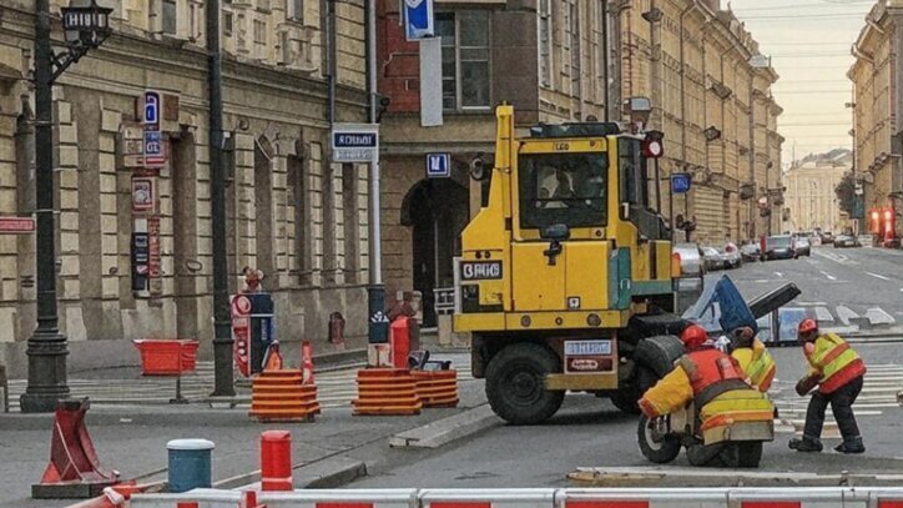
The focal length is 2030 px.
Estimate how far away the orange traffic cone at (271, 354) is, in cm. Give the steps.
Opposite edges: (273, 340), (273, 371)
Real span ≈ 35.2 cm
Span in the image = 371 - 340 = 31 px
Depth = focal length · real span / span in the image = 2030 · 35.2 / 31 = 2305.0 cm
